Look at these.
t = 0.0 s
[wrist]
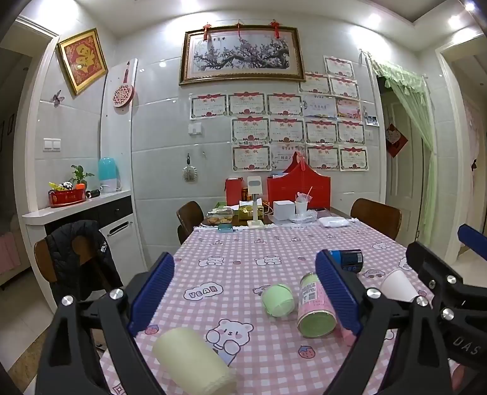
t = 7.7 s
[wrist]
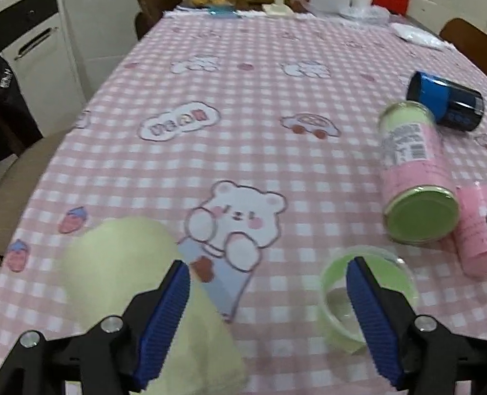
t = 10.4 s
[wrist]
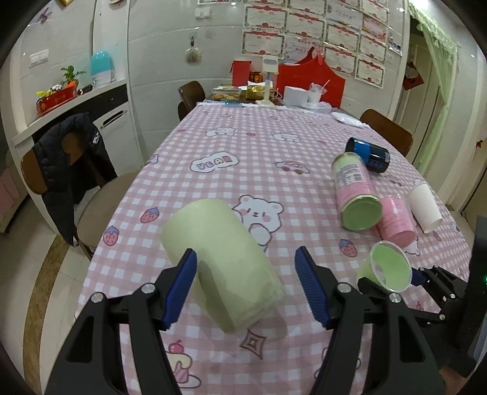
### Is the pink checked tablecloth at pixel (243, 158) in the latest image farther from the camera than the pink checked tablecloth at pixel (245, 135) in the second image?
yes

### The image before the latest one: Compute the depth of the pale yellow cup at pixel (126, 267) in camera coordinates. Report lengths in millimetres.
134 mm

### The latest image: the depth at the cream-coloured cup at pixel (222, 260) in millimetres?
126 mm

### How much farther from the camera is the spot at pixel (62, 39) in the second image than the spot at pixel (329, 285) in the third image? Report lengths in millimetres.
1009 mm

